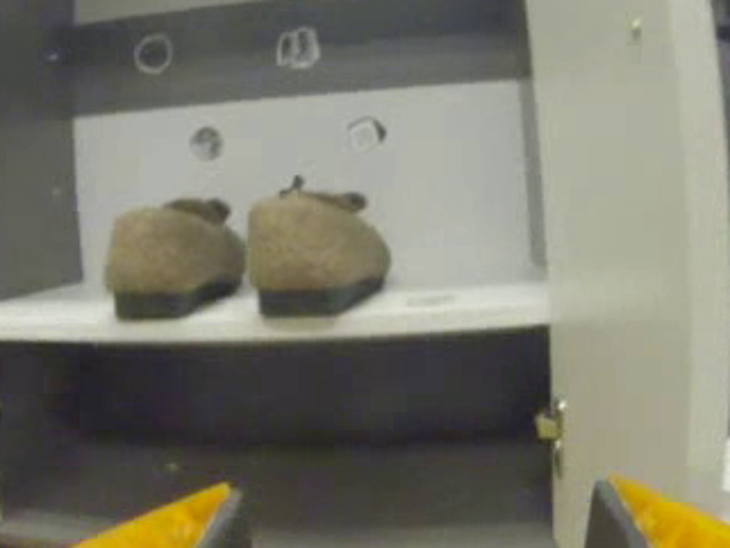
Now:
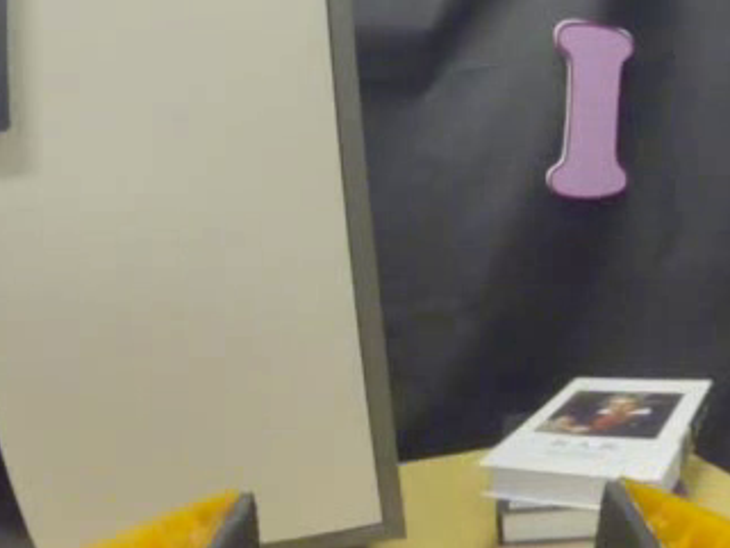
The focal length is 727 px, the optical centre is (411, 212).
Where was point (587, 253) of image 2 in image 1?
out of view
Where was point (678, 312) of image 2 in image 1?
out of view
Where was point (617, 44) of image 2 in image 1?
out of view
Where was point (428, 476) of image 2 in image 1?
hidden
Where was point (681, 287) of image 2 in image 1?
out of view
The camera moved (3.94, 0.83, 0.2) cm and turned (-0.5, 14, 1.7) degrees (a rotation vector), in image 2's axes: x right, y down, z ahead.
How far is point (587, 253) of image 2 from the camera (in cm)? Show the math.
In image 1: out of view, so can't triangulate
Estimated depth ≈ 104.9 cm
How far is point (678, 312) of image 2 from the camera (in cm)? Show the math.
In image 1: out of view, so can't triangulate
Estimated depth ≈ 107.3 cm
